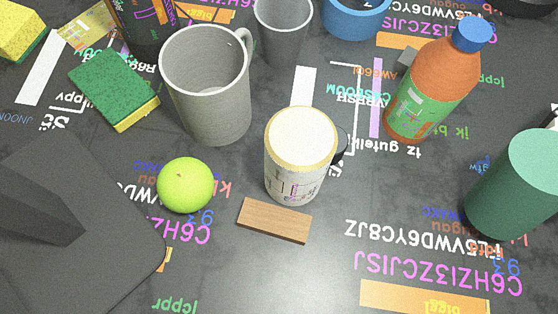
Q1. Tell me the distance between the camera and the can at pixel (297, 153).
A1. Close to 12.4 inches.

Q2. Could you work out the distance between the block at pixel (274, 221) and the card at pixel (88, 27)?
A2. 15.1 inches

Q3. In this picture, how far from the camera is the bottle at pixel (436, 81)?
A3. Around 13.8 inches.

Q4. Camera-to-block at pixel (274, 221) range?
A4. Depth: 15.5 inches.

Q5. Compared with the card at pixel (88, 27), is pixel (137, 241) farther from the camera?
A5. No.

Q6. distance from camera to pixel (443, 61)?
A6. Its depth is about 13.4 inches.

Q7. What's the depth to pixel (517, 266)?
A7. 15.9 inches from the camera.

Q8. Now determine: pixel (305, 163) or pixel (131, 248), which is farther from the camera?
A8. It would be pixel (131, 248).

